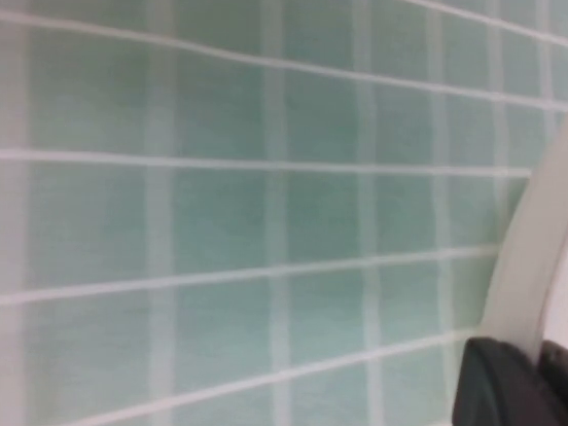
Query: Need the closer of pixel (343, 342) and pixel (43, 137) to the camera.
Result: Pixel (43, 137).
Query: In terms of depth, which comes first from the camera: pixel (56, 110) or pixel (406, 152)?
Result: Pixel (56, 110).
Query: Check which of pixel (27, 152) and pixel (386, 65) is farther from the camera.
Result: Pixel (386, 65).
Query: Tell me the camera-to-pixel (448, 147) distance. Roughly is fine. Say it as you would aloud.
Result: Thirty-four centimetres.
